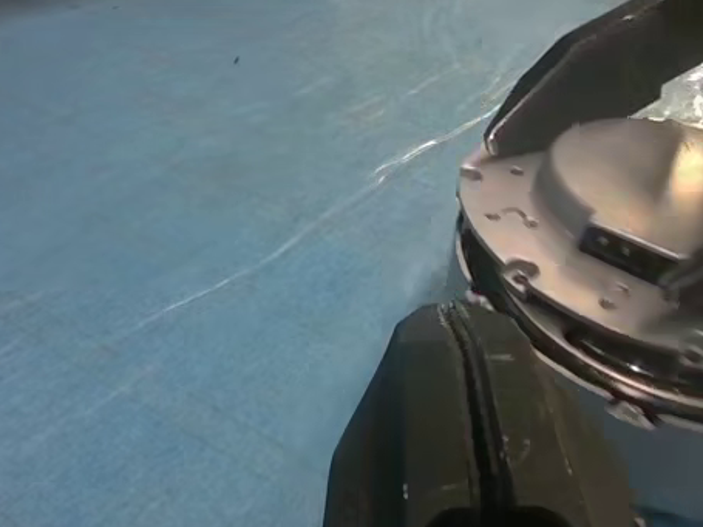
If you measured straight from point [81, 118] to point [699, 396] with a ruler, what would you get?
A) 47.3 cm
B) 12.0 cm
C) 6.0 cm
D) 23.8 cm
D
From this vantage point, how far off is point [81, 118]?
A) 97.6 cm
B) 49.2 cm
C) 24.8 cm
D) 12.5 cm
C
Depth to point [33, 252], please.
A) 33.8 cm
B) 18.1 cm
B
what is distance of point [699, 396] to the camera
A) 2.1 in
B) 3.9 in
B
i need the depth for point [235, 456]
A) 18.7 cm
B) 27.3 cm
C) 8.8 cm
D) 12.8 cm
D
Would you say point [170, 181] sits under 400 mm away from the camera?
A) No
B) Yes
B
